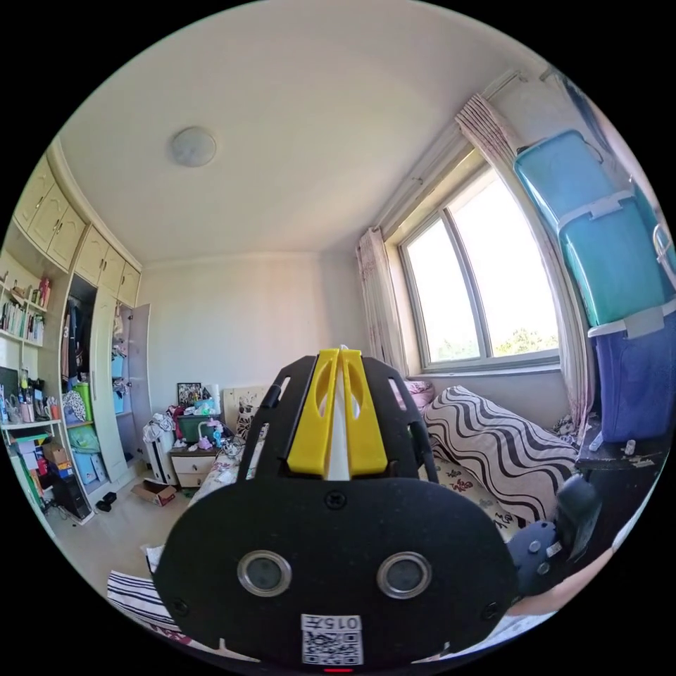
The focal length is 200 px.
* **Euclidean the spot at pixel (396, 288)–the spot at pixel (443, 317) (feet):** 2.9
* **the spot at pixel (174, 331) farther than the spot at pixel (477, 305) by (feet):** 3.0
